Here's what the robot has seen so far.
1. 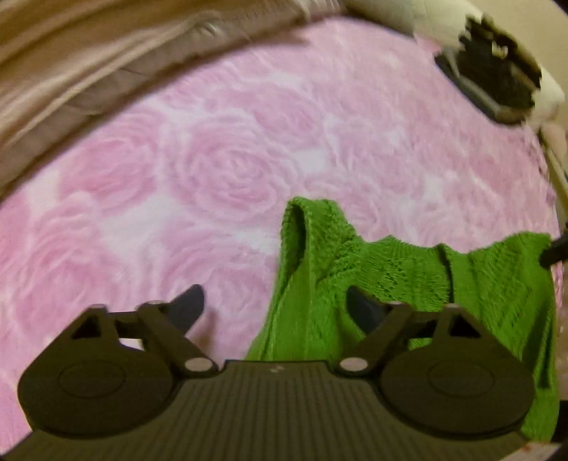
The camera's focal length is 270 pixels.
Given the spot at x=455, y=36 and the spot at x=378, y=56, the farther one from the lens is the spot at x=455, y=36.
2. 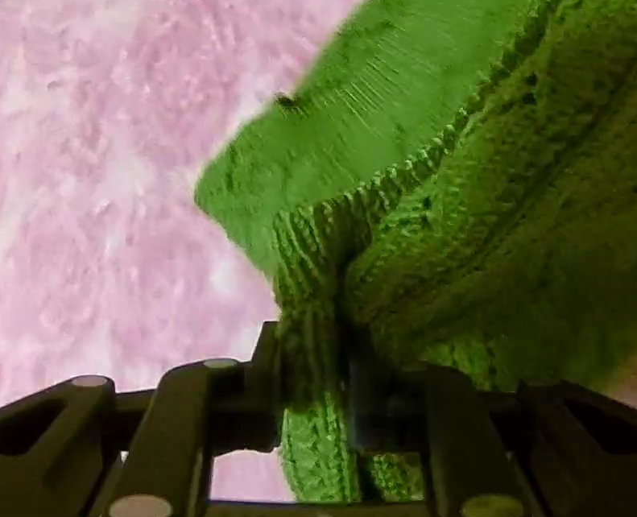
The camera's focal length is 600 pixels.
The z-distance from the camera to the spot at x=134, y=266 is 0.419 m.
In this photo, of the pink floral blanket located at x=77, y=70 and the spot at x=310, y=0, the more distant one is the pink floral blanket located at x=77, y=70.
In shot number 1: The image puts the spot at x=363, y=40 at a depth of 0.527 m.
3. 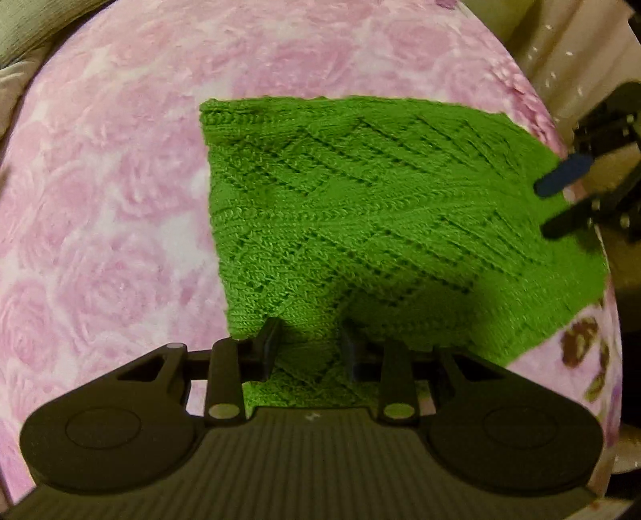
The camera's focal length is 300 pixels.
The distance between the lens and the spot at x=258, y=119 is 0.172 m.
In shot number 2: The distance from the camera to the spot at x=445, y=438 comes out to 0.079 m.
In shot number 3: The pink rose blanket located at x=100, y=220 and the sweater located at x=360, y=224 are 0.239 m apart.
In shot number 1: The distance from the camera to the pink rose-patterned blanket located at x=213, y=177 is 0.246 m.
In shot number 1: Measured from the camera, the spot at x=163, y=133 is 0.259 m away.
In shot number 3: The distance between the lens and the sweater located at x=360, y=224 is 0.152 m.
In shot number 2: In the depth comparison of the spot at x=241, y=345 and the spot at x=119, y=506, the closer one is the spot at x=119, y=506.
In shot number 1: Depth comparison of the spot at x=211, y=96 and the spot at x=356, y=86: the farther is the spot at x=356, y=86.
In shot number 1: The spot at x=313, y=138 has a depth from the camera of 0.302 m.
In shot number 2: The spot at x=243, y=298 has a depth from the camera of 0.382 m.
